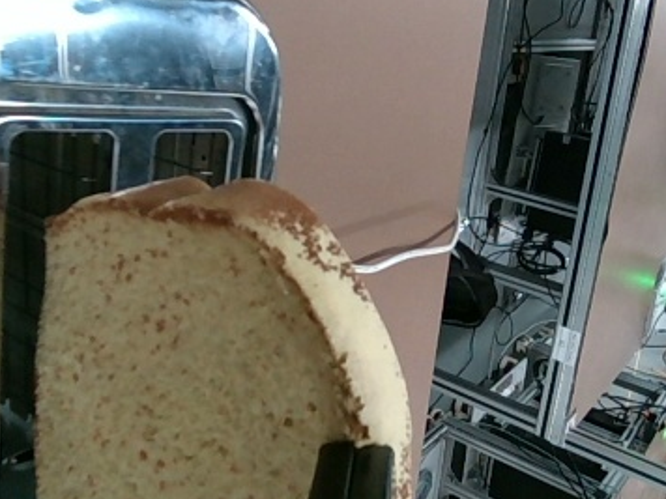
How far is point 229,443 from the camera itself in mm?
175

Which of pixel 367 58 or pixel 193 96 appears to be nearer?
pixel 193 96

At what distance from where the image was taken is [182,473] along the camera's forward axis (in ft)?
0.604

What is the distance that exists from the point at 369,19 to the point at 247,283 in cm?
49.3

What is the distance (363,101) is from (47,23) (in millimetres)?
445

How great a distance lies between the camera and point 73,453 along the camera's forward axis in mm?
203

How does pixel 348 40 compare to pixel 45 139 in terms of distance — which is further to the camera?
pixel 348 40

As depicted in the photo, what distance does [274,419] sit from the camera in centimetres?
16.6

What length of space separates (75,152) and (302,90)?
35.6 centimetres

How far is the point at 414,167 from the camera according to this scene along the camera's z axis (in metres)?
0.735

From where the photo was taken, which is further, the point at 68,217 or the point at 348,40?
the point at 348,40

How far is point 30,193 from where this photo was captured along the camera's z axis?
22.7cm

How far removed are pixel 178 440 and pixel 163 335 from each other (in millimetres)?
26

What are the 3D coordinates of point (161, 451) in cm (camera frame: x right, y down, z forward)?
(-4.2, 5.0, 18.7)

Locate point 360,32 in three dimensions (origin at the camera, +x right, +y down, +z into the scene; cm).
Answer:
(2.3, -18.4, 60.6)

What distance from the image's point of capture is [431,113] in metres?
0.727

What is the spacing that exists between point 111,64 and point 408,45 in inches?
18.77

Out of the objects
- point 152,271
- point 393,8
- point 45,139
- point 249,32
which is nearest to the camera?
point 152,271

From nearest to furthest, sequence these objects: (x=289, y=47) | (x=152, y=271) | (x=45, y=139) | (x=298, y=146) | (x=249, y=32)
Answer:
(x=152, y=271)
(x=45, y=139)
(x=249, y=32)
(x=289, y=47)
(x=298, y=146)

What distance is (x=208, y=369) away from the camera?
17.5 cm

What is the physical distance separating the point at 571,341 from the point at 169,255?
143.0cm

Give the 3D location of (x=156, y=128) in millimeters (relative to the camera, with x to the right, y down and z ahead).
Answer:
(-59, -41, 251)

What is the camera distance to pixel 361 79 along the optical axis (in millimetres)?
627
